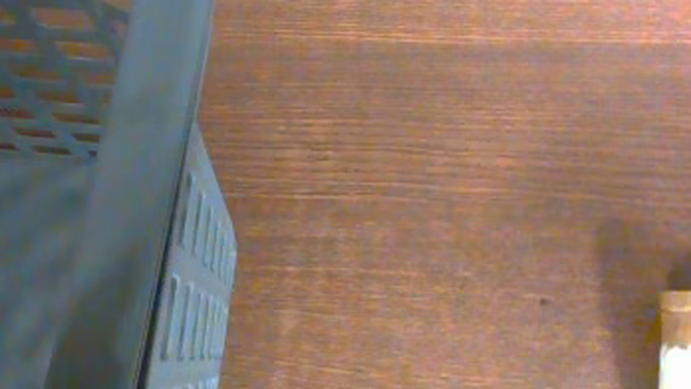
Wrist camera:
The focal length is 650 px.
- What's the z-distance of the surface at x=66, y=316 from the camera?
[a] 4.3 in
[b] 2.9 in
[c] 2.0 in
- [a] 4.3 in
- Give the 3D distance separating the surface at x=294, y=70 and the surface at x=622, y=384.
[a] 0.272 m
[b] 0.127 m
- [a] 0.272 m
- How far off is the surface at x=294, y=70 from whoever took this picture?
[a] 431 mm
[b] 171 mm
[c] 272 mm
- [a] 431 mm
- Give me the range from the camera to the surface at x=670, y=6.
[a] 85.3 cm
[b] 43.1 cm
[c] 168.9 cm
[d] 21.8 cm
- [b] 43.1 cm
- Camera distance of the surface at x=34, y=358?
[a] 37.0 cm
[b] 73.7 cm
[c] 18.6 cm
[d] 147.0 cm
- [a] 37.0 cm
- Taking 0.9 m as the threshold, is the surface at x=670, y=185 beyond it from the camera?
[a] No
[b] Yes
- [a] No
